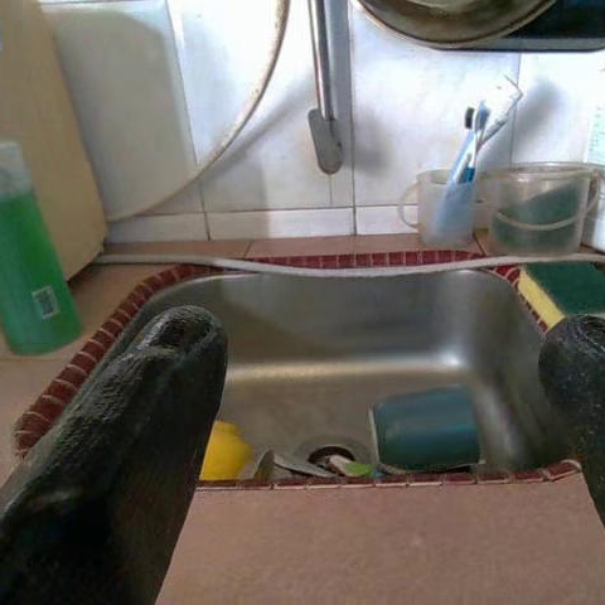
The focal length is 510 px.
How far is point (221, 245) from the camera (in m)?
0.635
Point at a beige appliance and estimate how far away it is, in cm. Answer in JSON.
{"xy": [30, 114], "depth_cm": 46.3}
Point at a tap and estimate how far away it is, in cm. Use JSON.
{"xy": [323, 88], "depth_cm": 53.9}
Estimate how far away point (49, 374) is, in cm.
40.1
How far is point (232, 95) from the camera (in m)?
0.570
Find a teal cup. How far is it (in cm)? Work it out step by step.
Position in the image: (427, 427)
Opposite edges: (374, 439), (476, 425)
Apparent size = sqrt((476 - 374)^2 + (439 - 425)^2) = 103 px
Actual size ≈ 9.4 cm
Depth = focal length * actual size / apparent size = 510 * 9.4 / 103 = 46.5 cm
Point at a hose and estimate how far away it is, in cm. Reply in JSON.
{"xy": [322, 271], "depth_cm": 56.6}
